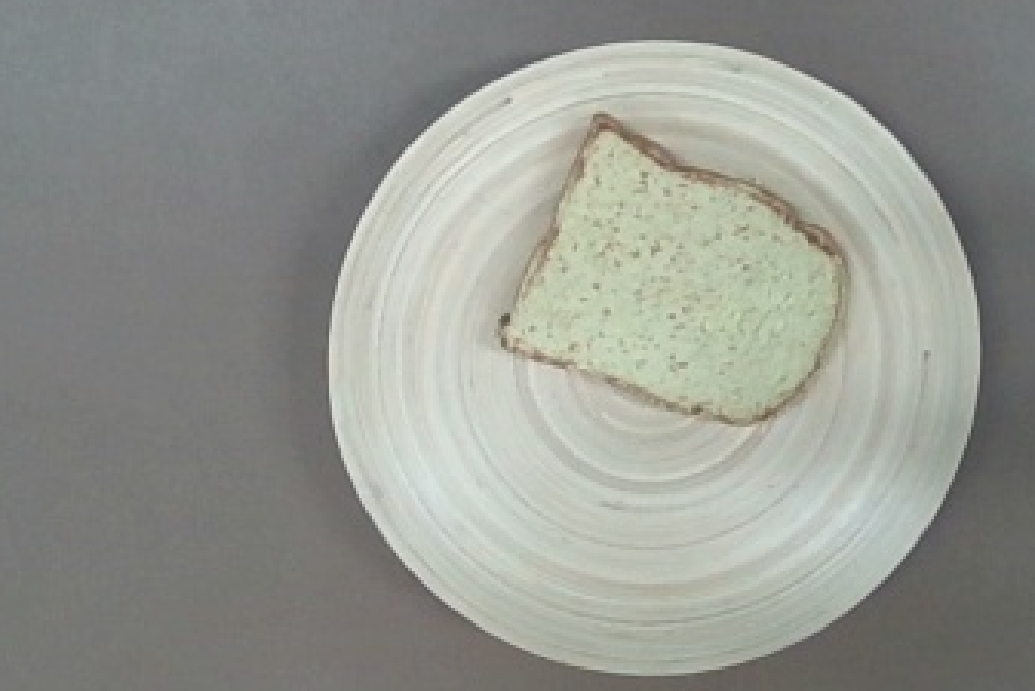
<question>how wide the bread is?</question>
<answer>14.1 centimeters</answer>
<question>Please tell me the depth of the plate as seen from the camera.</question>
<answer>59.4 centimeters</answer>
